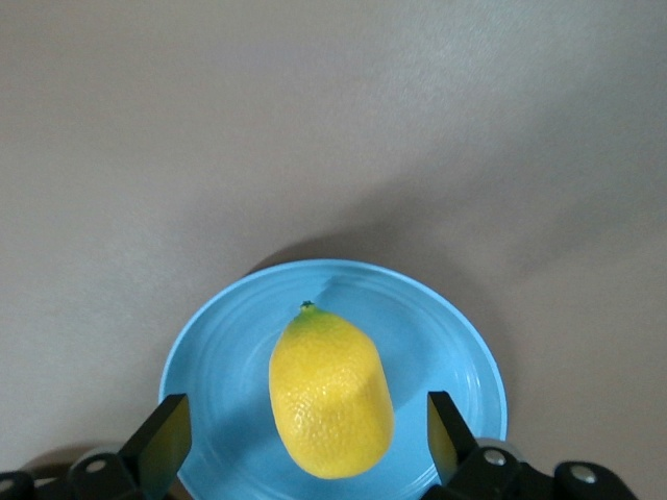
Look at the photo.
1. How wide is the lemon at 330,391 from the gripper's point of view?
57 mm
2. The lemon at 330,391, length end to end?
84 mm
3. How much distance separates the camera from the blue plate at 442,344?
230 mm
